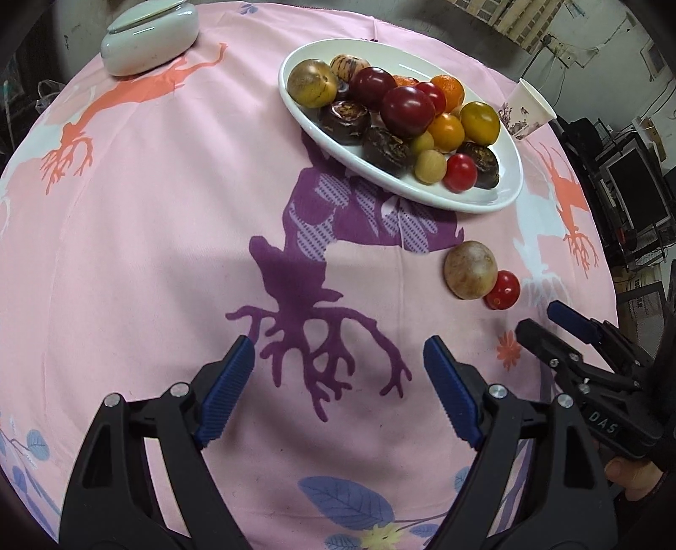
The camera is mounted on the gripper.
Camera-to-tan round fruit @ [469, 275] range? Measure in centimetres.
15.3cm
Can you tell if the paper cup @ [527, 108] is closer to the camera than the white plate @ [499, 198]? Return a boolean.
false
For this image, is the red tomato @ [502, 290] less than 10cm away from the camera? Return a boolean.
false
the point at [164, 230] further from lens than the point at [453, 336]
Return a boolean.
false
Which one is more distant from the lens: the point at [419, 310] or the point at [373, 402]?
the point at [419, 310]
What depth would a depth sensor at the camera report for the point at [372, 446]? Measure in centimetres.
12.9cm
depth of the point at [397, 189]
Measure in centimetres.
15.2cm
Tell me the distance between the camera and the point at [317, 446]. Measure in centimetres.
12.2cm
